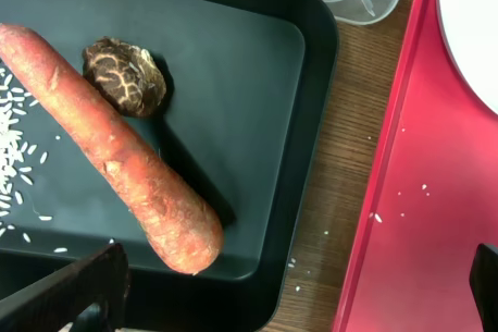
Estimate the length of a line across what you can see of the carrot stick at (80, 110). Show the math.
Actual size ≈ 14.4 cm
Edge pixels: (8, 25), (211, 262)
Apparent size = √((211 − 8)² + (262 − 25)²) = 312 px
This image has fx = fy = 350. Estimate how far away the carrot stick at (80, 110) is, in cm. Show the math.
Distance = focal length × actual size ÷ apparent size = 350 × 14.4 ÷ 312 = 16.2 cm
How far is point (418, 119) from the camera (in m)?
0.22
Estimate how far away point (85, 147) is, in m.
0.16
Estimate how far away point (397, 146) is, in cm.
22.6
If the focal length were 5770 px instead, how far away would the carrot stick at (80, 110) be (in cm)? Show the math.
Distance = focal length × actual size ÷ apparent size = 5770 × 14.4 ÷ 312 = 266.3 cm
